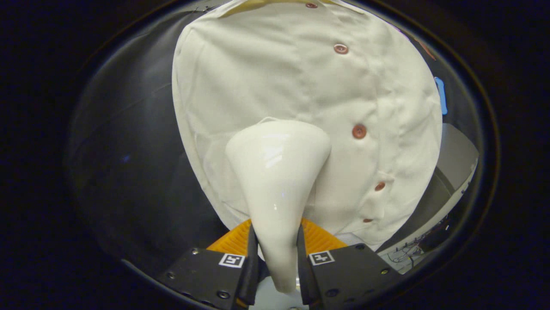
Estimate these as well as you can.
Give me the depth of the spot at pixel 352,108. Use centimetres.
Roughly 11.6 cm.
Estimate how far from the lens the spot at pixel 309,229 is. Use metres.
The camera is 0.100 m from the spot at pixel 309,229.
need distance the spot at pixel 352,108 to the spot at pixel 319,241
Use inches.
Close to 5.4 in.
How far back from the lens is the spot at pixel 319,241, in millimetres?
The spot at pixel 319,241 sits about 79 mm away.
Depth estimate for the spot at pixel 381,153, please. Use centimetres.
The depth is 12.3 cm.
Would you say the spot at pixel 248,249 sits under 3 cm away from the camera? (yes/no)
No.
